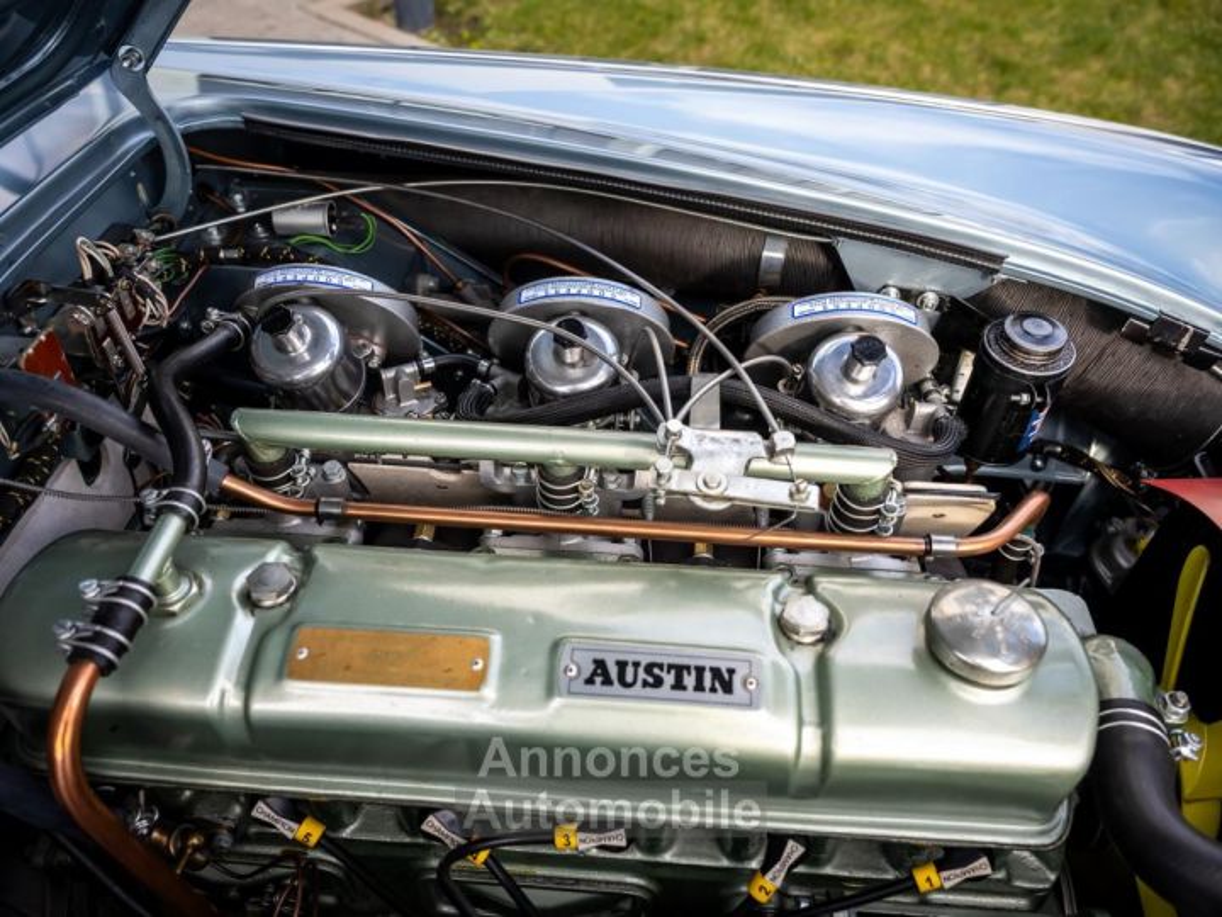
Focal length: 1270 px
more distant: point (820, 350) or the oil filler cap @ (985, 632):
point (820, 350)
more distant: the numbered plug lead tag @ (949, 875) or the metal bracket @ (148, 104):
the metal bracket
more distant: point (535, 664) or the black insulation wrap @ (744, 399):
the black insulation wrap @ (744, 399)
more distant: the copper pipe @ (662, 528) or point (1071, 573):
point (1071, 573)
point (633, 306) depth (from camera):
89 centimeters
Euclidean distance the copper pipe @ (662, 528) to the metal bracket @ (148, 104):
50 centimeters
